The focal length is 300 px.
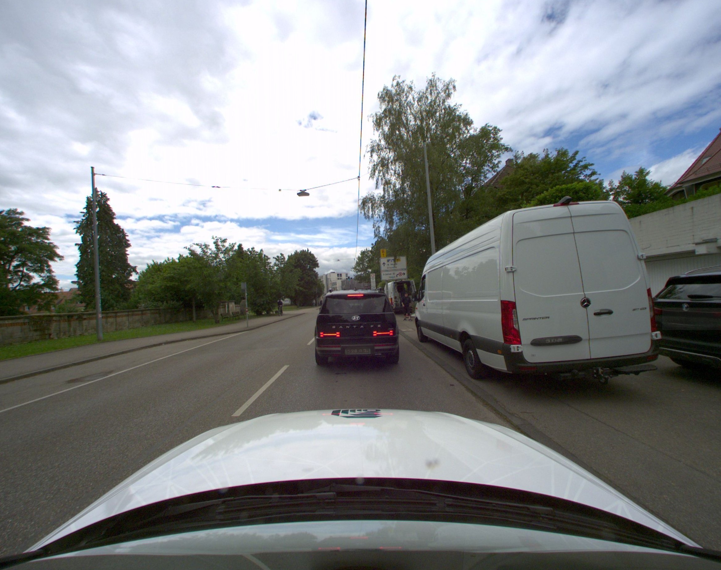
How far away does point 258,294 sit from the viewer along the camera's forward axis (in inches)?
1263

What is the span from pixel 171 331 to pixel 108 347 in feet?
19.0

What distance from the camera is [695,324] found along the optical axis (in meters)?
4.23

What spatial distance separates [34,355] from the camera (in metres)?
10.6

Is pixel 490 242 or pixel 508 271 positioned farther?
pixel 490 242

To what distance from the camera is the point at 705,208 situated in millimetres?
8177

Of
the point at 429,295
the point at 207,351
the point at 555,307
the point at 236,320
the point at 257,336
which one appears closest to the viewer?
the point at 555,307

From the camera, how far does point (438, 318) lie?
7.16 m

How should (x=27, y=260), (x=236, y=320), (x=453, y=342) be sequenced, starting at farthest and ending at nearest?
(x=27, y=260), (x=236, y=320), (x=453, y=342)

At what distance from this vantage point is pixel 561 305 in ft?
13.0

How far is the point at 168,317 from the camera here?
2550 cm

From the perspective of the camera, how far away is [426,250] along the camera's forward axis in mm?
20190

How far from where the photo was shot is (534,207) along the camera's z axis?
13.7ft

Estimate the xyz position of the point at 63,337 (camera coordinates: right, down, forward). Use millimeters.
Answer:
(-15639, 2733, 15276)

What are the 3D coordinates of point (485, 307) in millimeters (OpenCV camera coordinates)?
(1882, 333, 4567)

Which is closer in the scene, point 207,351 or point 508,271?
point 508,271

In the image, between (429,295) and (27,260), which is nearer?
(429,295)

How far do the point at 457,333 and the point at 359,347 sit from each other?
1957 mm

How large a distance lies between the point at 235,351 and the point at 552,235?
893 centimetres

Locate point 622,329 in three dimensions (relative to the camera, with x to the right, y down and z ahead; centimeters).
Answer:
(339, 58, 398)

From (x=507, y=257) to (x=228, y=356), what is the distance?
7.61m

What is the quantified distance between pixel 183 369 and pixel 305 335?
18.7 ft

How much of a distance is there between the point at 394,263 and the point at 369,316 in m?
17.3
